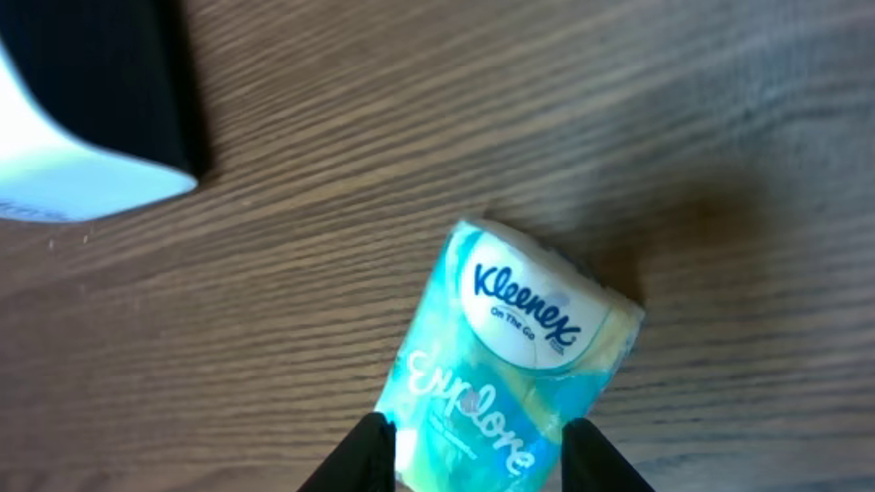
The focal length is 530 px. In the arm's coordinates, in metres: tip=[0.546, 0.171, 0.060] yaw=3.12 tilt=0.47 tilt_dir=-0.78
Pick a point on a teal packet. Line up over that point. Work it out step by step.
Teal packet: at (517, 344)
Going straight down, the gripper lands at: (535, 386)
Gap right in the picture ≈ -0.004 m
Gap up in the picture ≈ 0.010 m
Picture right, in the arm's axes = (cos(yaw), sin(yaw)) = (cos(3.12), sin(3.12)) = (-1.000, 0.022)
Picture up, in the arm's axes = (-sin(yaw), cos(yaw)) = (-0.022, -1.000)
Move = gap right * picture right + gap up * picture up = -0.004 * (-1.000, 0.022) + 0.010 * (-0.022, -1.000) = (0.004, -0.010) m
Target = tip + move = (0.546, 0.171) + (0.004, -0.010) = (0.550, 0.161) m
Distance to move = sqrt(0.004^2 + (-0.010)^2) = 0.011 m
Lined up before moving (within 0.02 m)? 0.011 < 0.02, so yes
